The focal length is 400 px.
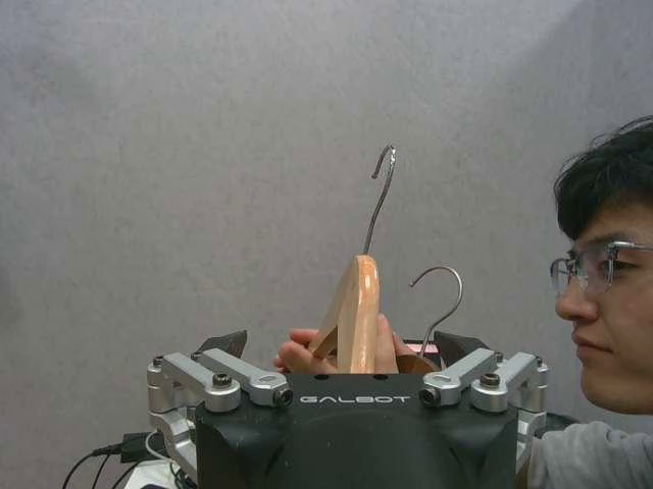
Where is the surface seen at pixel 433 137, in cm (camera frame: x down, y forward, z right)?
(-29.9, 108.5, 30.0)

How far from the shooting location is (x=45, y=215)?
90.6 cm

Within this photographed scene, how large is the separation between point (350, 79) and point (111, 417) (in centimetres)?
101.4

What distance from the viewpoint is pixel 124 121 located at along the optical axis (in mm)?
937

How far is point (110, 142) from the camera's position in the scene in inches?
36.64

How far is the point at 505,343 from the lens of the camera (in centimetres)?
111.9

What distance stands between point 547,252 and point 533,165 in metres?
0.254

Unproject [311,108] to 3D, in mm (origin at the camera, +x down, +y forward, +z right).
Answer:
(-354, 1019, -28)

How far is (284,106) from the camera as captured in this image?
100.5 centimetres

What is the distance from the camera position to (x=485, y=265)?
3.651ft

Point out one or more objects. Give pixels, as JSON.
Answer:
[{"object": "hanger", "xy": [354, 311]}]

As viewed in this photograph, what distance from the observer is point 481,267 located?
111.0 cm

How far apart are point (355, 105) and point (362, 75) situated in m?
0.082

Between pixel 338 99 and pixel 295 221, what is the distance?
1.107 ft

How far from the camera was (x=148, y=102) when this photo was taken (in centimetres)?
94.7
